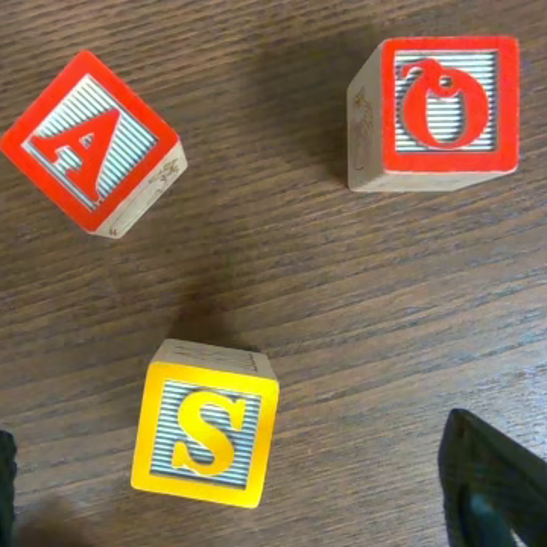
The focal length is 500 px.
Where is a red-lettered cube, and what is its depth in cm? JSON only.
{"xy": [90, 143], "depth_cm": 11.3}
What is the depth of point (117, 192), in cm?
11.3
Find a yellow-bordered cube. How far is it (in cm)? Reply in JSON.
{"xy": [211, 394], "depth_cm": 11.1}
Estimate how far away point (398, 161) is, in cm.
11.1
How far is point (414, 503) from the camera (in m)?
0.143
